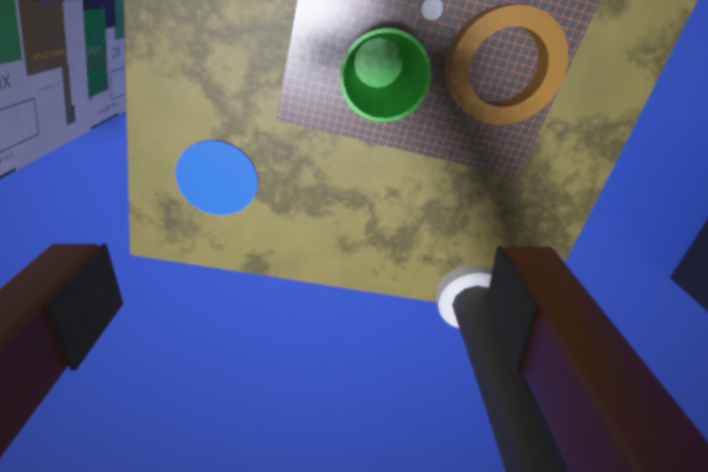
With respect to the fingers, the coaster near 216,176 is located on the left.
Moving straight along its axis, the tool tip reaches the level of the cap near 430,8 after 33 cm.
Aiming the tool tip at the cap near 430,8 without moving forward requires 9 cm right and 5 cm up.
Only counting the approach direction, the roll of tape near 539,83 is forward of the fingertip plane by 34 cm.
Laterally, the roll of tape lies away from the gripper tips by 20 cm right.
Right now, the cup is 36 cm from the gripper tips.
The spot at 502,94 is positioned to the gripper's right.
